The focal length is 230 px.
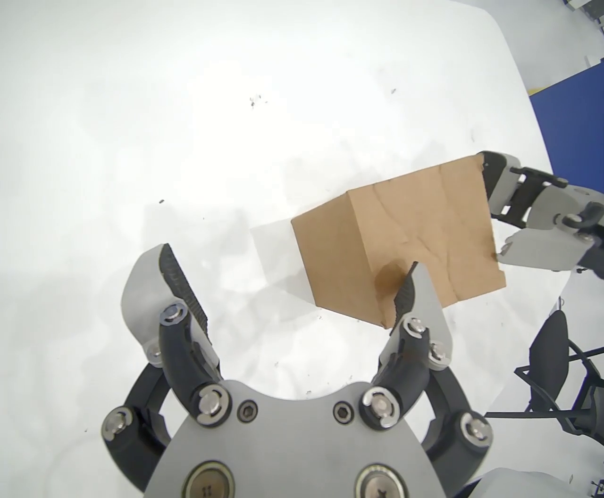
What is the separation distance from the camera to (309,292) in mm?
199

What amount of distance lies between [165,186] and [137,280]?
10.3 centimetres

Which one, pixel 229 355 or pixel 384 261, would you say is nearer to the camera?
pixel 384 261

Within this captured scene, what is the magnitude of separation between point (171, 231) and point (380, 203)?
137 millimetres

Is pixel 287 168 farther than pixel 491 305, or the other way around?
pixel 491 305

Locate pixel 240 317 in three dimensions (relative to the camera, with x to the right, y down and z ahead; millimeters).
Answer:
(-41, 48, 174)

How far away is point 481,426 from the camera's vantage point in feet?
0.20

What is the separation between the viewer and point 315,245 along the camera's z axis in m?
0.17

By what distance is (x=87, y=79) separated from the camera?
139 mm

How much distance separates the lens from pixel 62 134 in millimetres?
133

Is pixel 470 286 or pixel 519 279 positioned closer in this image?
pixel 470 286

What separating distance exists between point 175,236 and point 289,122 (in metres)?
0.14

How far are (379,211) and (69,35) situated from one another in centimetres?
24.1

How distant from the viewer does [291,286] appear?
0.630 feet

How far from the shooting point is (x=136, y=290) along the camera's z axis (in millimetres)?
76

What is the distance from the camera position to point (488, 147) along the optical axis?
0.33 metres

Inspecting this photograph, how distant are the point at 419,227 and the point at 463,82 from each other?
0.37m

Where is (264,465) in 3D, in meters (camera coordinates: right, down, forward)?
(-0.007, 0.049, 0.050)

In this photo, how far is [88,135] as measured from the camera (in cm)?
13.9

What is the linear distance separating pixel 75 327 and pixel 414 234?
0.21m

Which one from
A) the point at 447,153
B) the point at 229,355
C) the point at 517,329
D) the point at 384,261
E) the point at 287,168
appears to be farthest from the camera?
the point at 517,329

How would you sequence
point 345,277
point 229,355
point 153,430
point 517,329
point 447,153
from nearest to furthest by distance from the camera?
point 153,430 < point 345,277 < point 229,355 < point 447,153 < point 517,329

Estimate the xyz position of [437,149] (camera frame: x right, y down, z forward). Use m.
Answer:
(0.183, -0.136, 0.281)
